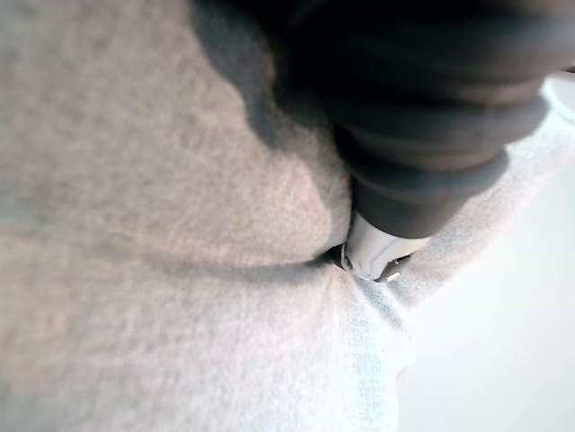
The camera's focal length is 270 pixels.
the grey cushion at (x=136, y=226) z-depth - 0.06 metres.
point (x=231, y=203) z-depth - 0.06 metres.
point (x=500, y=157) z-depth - 0.07 metres.
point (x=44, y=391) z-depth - 0.04 metres.
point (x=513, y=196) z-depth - 0.09 metres.
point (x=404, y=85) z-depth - 0.05 metres.
